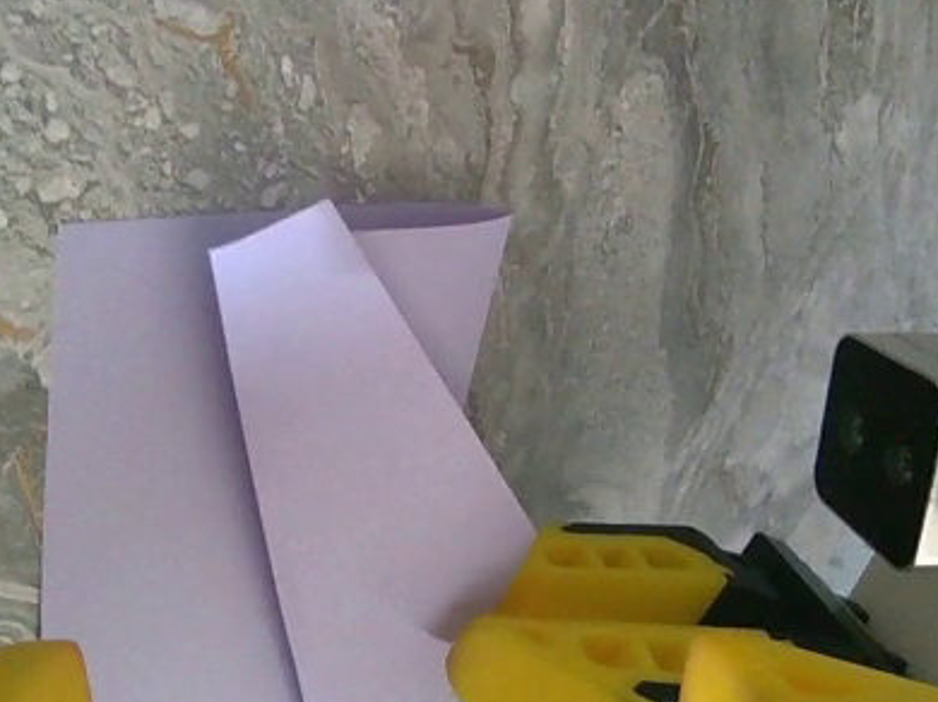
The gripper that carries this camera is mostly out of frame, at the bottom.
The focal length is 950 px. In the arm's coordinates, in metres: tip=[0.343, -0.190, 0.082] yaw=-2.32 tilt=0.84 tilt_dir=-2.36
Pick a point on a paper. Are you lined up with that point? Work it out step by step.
Paper: at (277, 527)
Spot straight below the gripper: (24, 438)
Gap right in the picture ≈ 0.040 m
Gap up in the picture ≈ -0.036 m
Picture right, in the arm's axes = (cos(yaw), sin(yaw)) = (cos(-2.32), sin(-2.32)) = (-0.681, -0.732)
Picture up, in the arm's axes = (-sin(yaw), cos(yaw)) = (0.732, -0.681)
Move = gap right · picture right + gap up · picture up = 0.040 · (-0.681, -0.732) + (-0.036) · (0.732, -0.681) = (-0.054, -0.005) m
Goal = tip + move = (0.343, -0.190) + (-0.054, -0.005) = (0.289, -0.195) m
Distance to move = √((-0.054)² + (-0.005)²) = 0.054 m
Lined up (within 0.02 m)? 0.054 ≥ 0.02, so no
